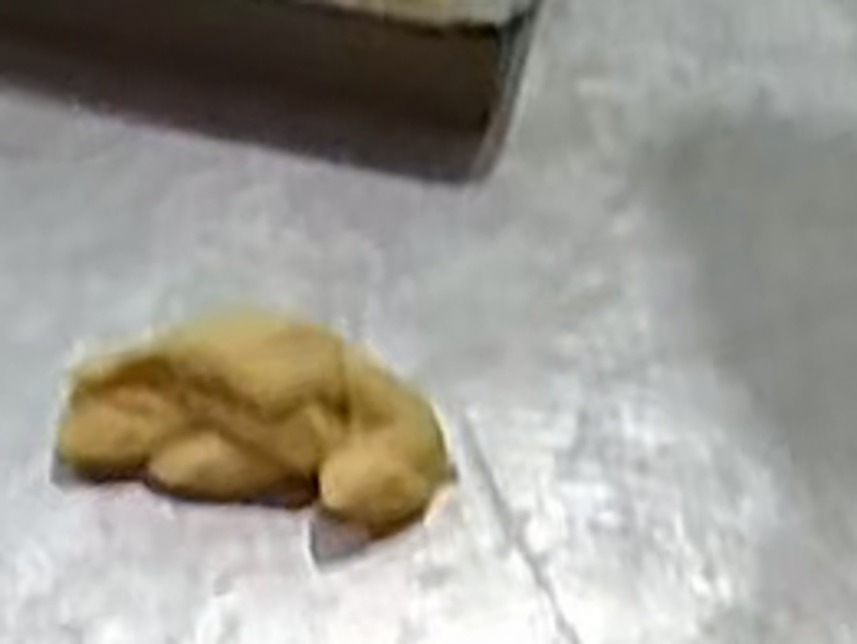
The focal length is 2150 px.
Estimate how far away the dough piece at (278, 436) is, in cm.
55.2
